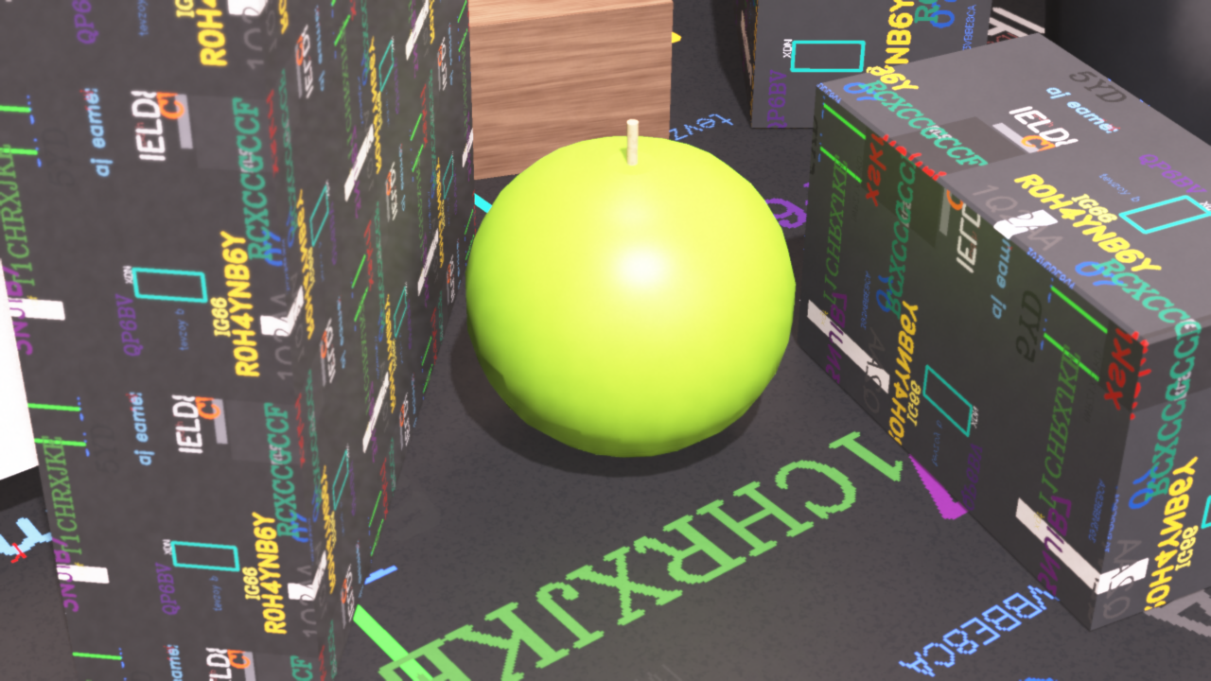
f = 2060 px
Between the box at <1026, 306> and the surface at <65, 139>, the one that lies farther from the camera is the box at <1026, 306>.
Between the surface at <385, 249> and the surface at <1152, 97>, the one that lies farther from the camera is the surface at <1152, 97>.
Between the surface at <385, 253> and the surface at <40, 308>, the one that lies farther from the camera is the surface at <385, 253>.
